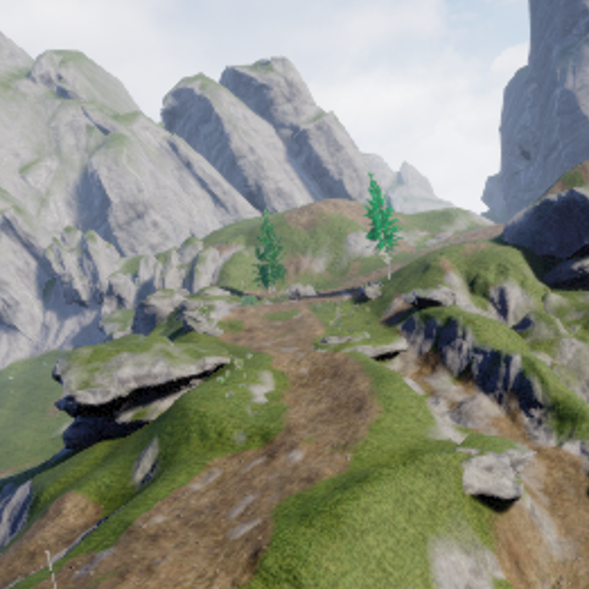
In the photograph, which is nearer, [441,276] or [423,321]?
[423,321]

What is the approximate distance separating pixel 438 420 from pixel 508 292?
2601 centimetres

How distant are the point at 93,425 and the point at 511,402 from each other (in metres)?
33.5

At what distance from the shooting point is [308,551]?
31.1 meters

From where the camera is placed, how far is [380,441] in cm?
4080

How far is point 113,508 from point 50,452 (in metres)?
33.3

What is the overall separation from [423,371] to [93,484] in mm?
26511

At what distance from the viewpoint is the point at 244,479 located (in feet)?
132

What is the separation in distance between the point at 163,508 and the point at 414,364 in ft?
89.1

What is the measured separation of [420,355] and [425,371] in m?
2.41

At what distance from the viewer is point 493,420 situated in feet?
154

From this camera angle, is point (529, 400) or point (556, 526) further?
point (529, 400)

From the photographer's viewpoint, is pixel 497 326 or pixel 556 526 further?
pixel 497 326

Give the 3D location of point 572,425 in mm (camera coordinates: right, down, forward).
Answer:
(17784, 8356, 44170)

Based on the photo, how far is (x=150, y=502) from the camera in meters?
40.2

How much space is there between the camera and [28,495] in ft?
185

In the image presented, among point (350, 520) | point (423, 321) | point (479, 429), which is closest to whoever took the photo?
point (350, 520)

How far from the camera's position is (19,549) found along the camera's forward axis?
4449 cm

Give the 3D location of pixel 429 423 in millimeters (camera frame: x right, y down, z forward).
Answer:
(8567, 8168, 44290)

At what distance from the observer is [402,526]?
107 feet

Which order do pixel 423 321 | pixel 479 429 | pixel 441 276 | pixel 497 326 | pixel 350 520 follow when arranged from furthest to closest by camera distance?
pixel 441 276, pixel 423 321, pixel 497 326, pixel 479 429, pixel 350 520

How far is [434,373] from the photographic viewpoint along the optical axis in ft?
186

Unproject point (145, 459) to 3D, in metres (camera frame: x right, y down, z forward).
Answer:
(-10.04, 11.35, 48.76)
